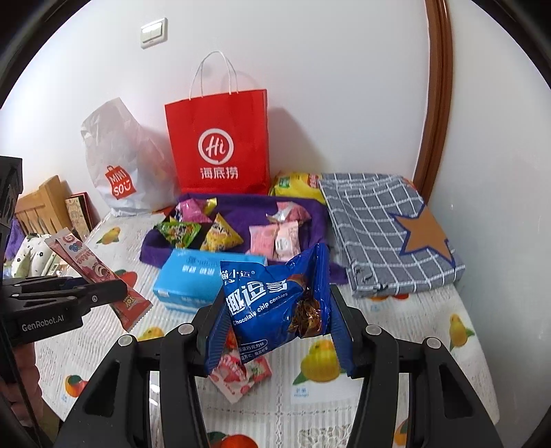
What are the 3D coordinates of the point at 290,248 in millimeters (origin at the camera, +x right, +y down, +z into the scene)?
(18, 24, 368)

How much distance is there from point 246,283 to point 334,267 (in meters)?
0.255

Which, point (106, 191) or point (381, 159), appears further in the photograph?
point (381, 159)

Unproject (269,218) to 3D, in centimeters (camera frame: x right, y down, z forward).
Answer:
(-1.9, -3.1, 40.5)

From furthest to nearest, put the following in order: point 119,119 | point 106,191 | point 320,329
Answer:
point 106,191 > point 119,119 > point 320,329

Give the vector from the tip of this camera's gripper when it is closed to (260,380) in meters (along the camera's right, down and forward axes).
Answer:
(-0.025, 0.137, 0.079)

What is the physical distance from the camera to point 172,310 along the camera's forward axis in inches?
11.23

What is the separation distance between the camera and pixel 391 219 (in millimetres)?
430

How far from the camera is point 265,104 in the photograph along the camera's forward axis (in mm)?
371

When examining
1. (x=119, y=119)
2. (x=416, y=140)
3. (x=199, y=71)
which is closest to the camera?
(x=119, y=119)

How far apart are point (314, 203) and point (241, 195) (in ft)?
0.553

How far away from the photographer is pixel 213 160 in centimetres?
44.4

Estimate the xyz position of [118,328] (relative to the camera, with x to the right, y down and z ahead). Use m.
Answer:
(-0.259, 0.150, 0.242)

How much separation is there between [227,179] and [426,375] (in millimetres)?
492

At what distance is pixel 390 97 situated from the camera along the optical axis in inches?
16.96

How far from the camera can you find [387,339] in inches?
2.61

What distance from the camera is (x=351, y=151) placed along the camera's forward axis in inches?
21.27

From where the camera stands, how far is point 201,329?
0.076 m

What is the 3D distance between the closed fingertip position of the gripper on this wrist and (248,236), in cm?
30.0

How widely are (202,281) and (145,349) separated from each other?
0.206 meters

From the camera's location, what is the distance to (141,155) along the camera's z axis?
0.399 meters

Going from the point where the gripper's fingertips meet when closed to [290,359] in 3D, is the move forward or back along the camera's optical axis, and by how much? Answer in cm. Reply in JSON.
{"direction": "forward", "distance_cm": 10.8}

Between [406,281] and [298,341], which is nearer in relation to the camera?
[298,341]

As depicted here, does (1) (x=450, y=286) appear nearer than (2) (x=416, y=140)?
Yes

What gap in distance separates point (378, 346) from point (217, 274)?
0.789 ft

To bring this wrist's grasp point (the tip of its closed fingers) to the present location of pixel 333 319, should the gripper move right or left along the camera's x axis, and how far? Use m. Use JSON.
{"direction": "right", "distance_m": 0.024}

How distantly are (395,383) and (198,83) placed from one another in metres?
0.632
